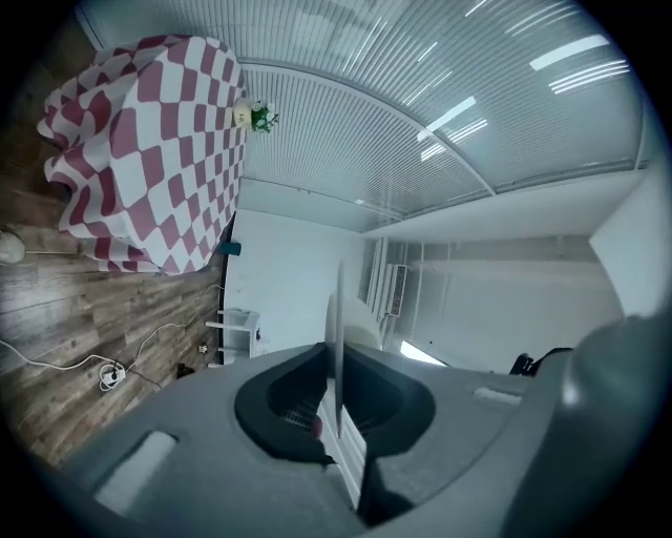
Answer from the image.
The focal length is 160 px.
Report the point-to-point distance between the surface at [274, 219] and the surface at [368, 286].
Approx. 7.5 ft
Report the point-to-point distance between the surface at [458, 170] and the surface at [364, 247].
Approx. 8.1 ft
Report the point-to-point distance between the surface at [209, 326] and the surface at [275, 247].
Approx. 5.4 ft
